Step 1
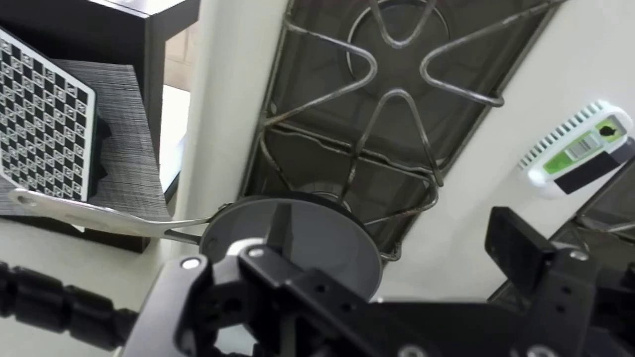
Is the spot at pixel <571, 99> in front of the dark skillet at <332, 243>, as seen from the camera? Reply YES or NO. YES
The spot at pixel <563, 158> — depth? 14.0 inches
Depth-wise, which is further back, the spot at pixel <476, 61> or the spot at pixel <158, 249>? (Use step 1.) the spot at pixel <158, 249>
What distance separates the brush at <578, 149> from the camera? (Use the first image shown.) 13.8 inches
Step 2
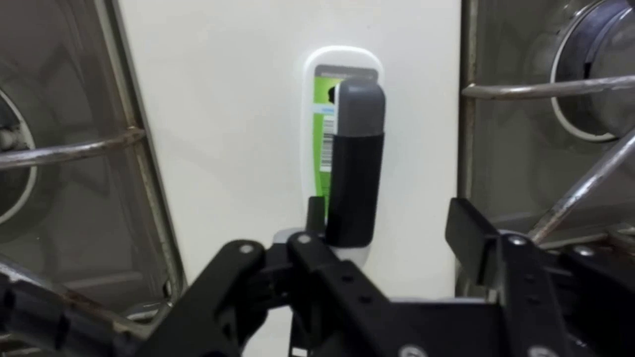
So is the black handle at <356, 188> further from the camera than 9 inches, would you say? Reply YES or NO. NO
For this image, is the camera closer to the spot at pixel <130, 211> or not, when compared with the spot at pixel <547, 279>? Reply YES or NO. NO
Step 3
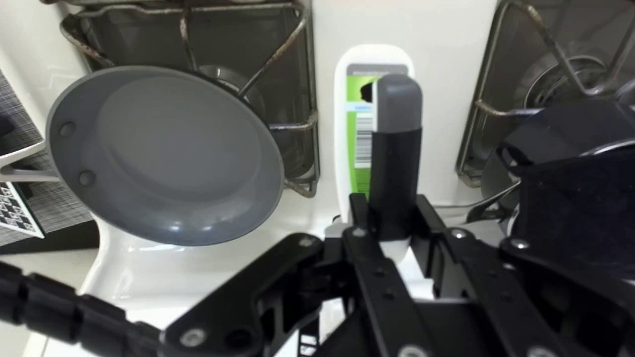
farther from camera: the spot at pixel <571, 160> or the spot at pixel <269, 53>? the spot at pixel <269, 53>
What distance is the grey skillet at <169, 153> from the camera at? 14.8 inches
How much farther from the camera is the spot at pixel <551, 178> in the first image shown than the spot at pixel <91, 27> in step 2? 7.0 inches
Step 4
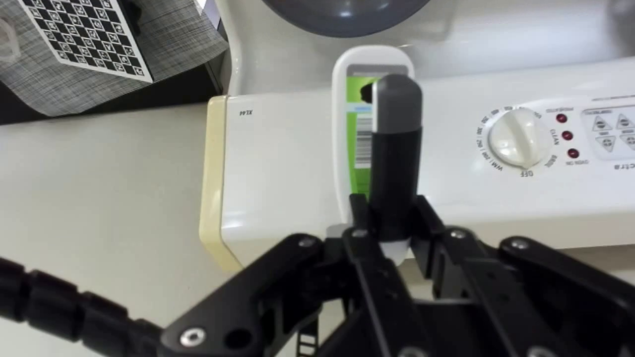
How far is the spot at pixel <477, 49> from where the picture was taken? 18.1 inches
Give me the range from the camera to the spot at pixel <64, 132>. 30.1 inches
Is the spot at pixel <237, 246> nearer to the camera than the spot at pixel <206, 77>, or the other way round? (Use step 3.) the spot at pixel <206, 77>
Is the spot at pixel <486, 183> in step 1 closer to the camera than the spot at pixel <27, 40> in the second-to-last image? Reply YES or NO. NO
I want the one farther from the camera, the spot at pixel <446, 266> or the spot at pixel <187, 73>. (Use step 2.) the spot at pixel <446, 266>
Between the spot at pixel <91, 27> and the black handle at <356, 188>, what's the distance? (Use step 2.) 5.9 inches
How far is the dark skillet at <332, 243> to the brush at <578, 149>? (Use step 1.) 10.6 inches
